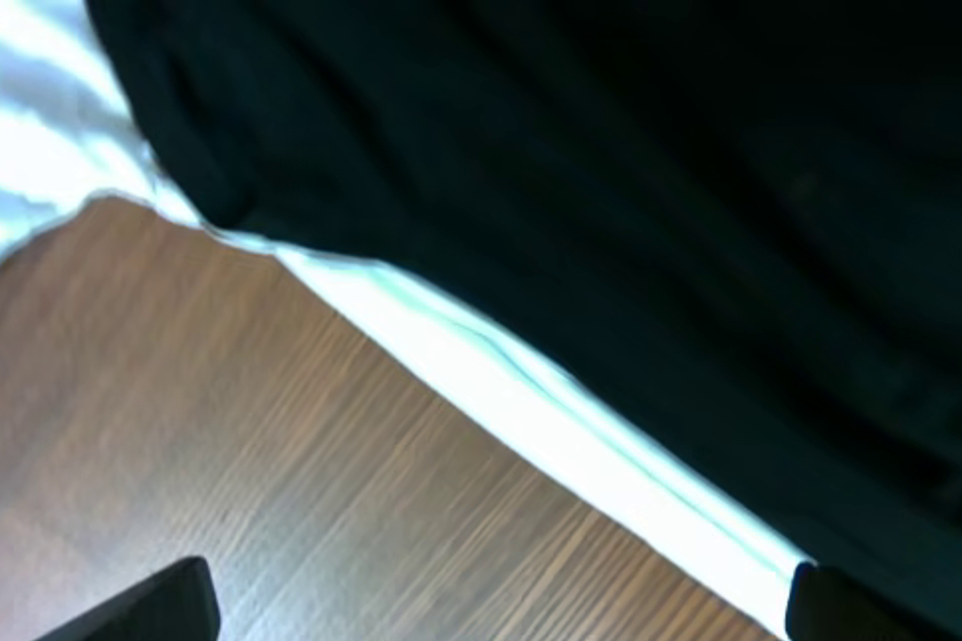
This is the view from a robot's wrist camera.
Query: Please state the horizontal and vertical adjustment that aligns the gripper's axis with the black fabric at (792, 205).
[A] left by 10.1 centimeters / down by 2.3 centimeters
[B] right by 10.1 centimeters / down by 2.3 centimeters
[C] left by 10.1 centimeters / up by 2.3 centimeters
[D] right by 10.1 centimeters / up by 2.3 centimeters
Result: [D]
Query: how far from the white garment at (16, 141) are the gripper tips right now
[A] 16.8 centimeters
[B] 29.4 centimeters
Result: [B]
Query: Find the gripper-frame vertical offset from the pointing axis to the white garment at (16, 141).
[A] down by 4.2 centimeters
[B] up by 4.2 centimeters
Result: [B]
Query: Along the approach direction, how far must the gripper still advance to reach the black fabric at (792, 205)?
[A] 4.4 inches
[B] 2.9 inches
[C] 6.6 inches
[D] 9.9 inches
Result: [C]
